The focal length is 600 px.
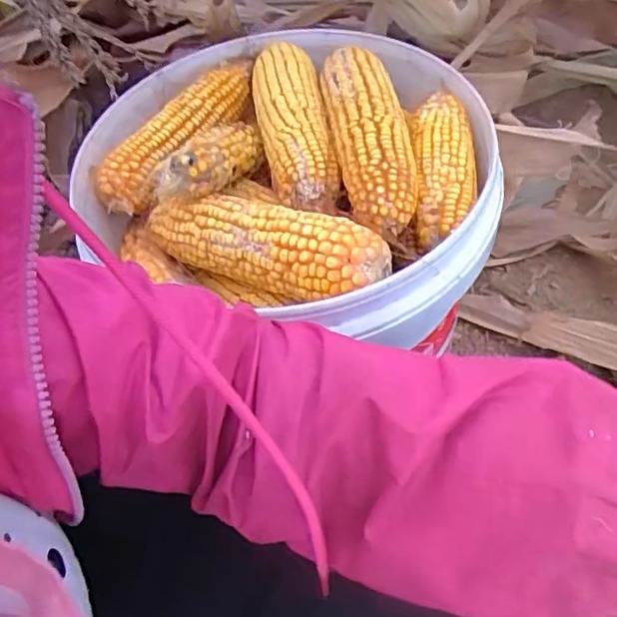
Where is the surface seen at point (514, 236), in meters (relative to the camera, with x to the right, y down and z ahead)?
(0.298, -0.105, 0.865)

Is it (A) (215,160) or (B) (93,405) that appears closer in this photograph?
(B) (93,405)

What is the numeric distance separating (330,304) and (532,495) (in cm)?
15.5

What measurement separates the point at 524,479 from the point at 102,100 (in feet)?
1.576

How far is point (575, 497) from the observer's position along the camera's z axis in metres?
0.213

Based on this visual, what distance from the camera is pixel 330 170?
1.368 ft

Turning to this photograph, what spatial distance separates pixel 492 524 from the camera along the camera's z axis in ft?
0.744

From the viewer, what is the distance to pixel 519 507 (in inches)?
8.75

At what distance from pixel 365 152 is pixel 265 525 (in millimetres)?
237

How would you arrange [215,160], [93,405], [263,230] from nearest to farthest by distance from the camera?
[93,405]
[263,230]
[215,160]

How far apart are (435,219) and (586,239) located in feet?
1.799

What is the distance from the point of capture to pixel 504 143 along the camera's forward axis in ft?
1.640

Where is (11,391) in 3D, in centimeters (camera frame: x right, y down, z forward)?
(-10.5, 3.0, 21.2)

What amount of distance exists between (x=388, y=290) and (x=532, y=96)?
743 mm

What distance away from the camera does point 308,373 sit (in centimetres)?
27.7

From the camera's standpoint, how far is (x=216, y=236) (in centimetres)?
39.0

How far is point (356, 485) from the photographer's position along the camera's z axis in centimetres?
25.9

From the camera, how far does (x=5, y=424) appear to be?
21.6 centimetres

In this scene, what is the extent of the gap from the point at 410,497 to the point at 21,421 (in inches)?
5.94

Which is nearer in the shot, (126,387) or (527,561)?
(527,561)

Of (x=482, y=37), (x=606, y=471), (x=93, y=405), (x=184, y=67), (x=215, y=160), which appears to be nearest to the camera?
(x=606, y=471)

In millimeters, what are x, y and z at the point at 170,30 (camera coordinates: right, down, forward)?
(-217, -437, 939)

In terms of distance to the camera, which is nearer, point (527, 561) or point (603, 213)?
point (527, 561)
